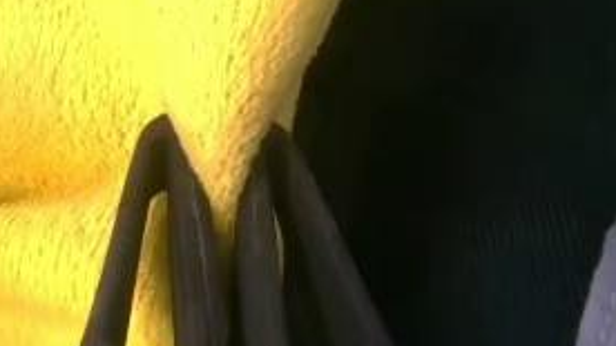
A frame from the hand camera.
Measure the straight-line distance from the point at (485, 50) to the point at (518, 72). I need it in mm.
9 millimetres

Is the point at (387, 210) nearer the camera than the point at (248, 123), or is it the reverse?
A. the point at (387, 210)
B. the point at (248, 123)
B

How far does the camera sit from the point at (485, 50)?
A. 84 millimetres
B. 176 millimetres
B

